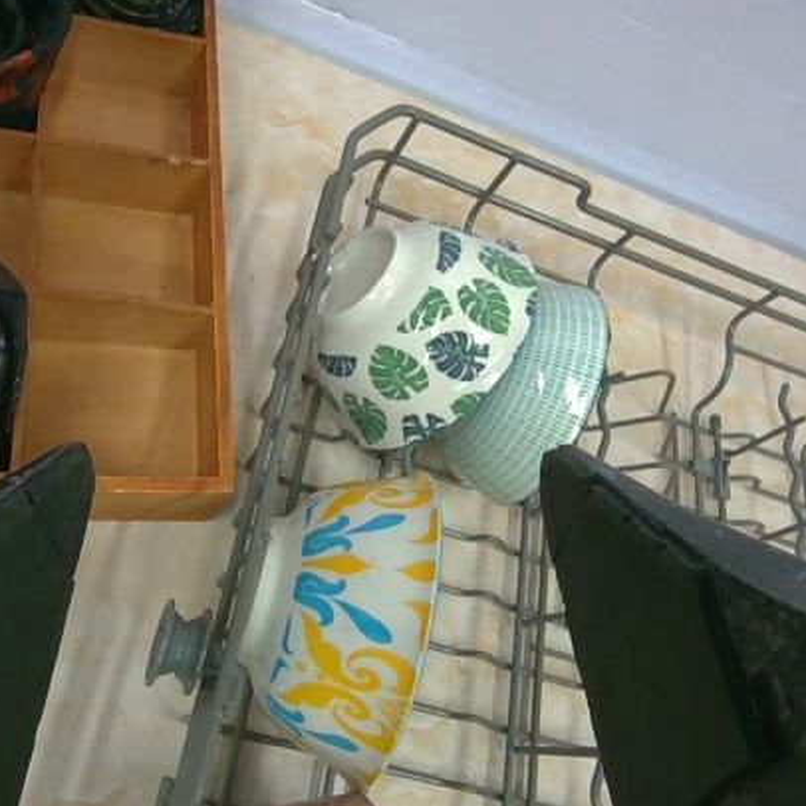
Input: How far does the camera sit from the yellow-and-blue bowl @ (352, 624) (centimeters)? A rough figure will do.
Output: 25
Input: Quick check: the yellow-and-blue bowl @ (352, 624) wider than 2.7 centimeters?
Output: yep
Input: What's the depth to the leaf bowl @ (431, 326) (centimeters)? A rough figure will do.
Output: 32
